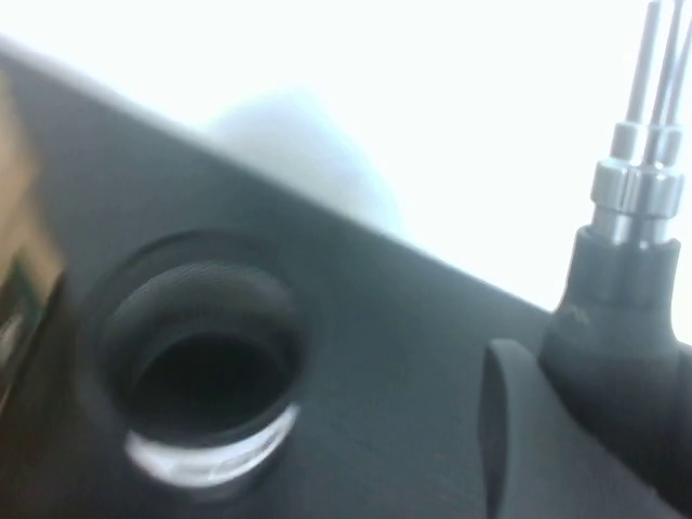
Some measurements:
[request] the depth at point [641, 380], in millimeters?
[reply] About 98 mm
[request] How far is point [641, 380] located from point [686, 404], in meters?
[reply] About 0.007 m
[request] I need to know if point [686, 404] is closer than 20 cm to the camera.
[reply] Yes
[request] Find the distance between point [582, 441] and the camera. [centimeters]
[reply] About 8.3 cm
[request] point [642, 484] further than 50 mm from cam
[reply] Yes
